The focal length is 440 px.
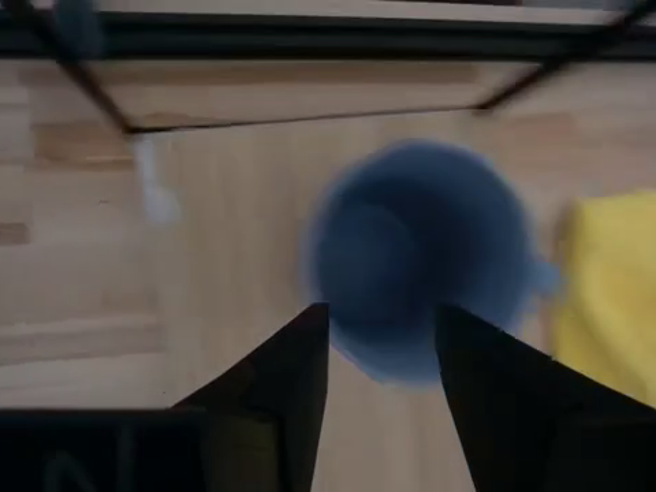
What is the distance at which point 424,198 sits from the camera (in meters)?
0.203

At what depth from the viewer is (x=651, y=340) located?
0.294 m

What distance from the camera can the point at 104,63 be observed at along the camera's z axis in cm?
26.9

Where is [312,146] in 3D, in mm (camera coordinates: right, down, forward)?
(-8, -55, 245)

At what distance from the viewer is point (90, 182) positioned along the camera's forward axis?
0.267 meters

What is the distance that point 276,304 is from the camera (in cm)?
24.1

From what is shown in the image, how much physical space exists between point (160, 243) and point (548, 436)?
0.211m

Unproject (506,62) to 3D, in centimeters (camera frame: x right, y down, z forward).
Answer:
(12.9, -13.3, 31.6)

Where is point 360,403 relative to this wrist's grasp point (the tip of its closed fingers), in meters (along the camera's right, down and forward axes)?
(0.004, 0.069, 0.140)

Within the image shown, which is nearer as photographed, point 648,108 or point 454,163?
point 454,163

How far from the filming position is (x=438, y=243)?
0.724ft

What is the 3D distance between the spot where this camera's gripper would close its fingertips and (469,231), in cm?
9.9

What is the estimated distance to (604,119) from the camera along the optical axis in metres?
0.332

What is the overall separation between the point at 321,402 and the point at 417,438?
0.190 m

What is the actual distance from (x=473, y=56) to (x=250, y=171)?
18.5 centimetres

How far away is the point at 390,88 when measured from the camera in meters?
0.300

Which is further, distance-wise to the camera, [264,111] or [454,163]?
[264,111]

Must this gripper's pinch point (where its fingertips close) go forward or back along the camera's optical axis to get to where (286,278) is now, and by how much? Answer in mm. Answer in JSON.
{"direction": "forward", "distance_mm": 133}

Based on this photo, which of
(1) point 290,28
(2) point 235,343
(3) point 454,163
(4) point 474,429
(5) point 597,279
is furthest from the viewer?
(5) point 597,279

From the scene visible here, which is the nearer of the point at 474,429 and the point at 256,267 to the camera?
the point at 474,429

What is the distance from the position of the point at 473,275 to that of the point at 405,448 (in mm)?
124

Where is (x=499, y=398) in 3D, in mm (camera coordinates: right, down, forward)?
(28, 25, 71)

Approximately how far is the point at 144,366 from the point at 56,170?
12.8cm

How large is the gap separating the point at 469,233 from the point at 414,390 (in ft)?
0.361

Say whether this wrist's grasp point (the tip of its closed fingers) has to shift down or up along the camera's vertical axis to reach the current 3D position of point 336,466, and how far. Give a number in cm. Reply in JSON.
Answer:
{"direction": "down", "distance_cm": 10.4}

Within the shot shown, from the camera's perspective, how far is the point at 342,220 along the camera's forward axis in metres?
0.240

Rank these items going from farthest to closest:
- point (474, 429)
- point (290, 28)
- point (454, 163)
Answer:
point (290, 28), point (454, 163), point (474, 429)
